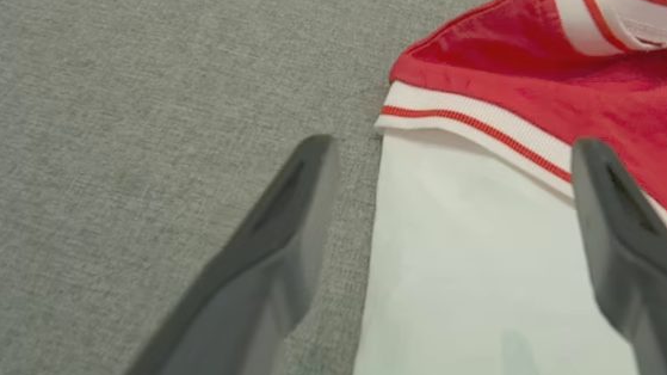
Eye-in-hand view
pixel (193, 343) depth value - 72 millimeters
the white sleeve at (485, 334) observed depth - 149 millimeters
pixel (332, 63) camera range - 208 millimeters
